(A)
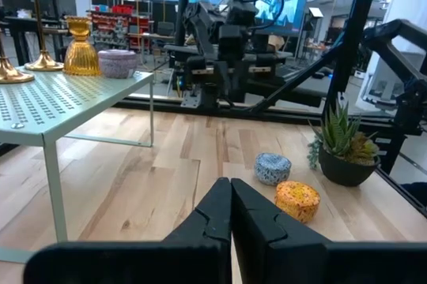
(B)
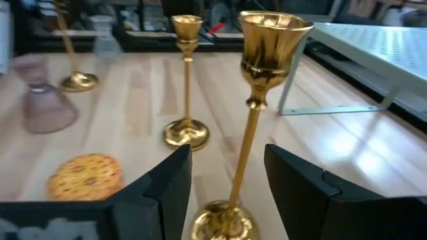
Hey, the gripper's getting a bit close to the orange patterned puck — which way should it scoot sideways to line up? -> left
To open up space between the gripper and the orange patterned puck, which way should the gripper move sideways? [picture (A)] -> left
